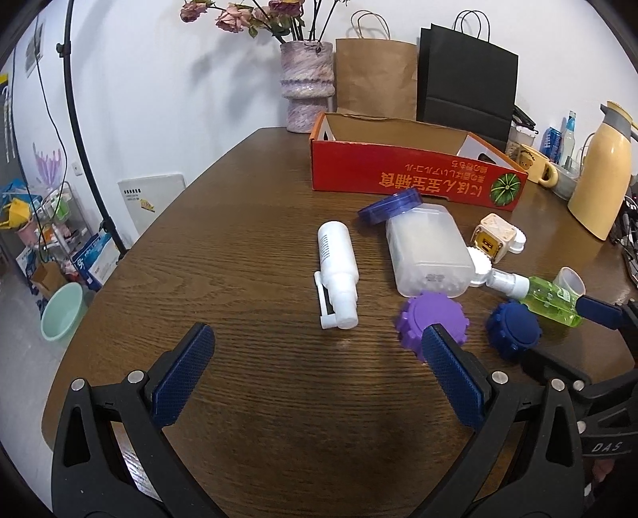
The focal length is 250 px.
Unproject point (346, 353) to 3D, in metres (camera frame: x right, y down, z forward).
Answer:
(0.019, 0.067, 0.153)

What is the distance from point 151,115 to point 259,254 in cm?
81.7

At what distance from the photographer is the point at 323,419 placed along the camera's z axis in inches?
4.69

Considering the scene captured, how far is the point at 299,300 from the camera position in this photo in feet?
0.61

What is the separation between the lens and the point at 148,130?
64.9cm

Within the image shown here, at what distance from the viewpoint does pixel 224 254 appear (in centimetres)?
22.6

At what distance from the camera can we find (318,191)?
0.32 metres

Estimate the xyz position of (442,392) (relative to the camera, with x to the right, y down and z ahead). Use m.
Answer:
(0.081, 0.091, 0.126)

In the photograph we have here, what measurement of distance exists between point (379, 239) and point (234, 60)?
0.67 meters

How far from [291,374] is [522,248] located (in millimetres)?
294

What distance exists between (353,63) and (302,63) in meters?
0.14

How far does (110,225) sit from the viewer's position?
0.52 m

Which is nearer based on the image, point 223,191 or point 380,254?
point 380,254

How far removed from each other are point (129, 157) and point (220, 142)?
1.507 feet

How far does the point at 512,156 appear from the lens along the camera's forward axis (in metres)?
0.48

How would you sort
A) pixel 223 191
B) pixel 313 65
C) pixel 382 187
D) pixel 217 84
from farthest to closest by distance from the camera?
pixel 217 84 → pixel 313 65 → pixel 223 191 → pixel 382 187

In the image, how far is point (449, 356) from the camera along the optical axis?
79 mm

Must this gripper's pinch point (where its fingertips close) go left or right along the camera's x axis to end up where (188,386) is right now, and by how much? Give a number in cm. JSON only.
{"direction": "left", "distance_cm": 5.0}

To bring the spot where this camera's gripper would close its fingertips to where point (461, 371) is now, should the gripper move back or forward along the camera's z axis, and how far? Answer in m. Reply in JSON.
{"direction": "back", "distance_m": 0.062}

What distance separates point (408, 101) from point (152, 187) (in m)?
0.95

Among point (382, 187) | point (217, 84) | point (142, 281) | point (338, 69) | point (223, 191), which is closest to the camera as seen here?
point (142, 281)

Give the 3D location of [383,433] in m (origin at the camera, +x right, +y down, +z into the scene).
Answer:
(0.038, 0.105, 0.110)

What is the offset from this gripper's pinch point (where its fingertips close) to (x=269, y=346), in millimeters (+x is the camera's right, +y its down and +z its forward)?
(-33, 29, 26)

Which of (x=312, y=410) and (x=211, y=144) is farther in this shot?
(x=211, y=144)

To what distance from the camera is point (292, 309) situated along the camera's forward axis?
18.0cm

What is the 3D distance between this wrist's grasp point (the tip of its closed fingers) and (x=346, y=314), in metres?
0.03

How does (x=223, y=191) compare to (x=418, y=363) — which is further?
(x=223, y=191)
